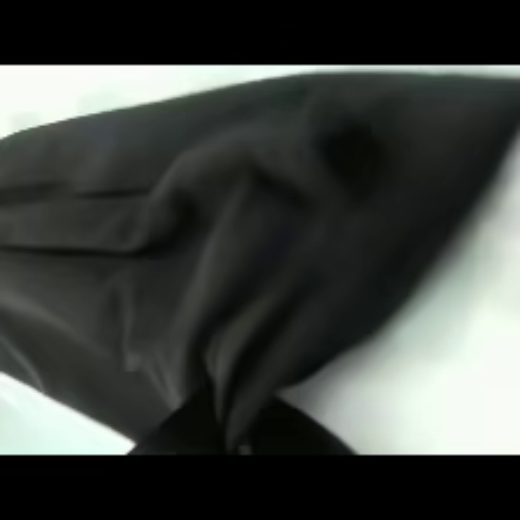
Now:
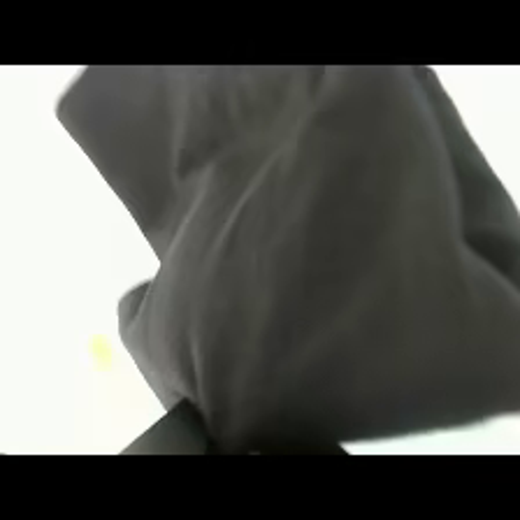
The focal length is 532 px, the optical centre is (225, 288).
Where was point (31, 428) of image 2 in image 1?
out of view
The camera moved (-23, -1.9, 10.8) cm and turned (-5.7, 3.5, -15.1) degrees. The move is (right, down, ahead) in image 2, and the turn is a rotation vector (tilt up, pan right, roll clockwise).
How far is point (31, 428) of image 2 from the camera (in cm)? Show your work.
Match in image 1: out of view, so can't triangulate
Estimated depth ≈ 47.4 cm
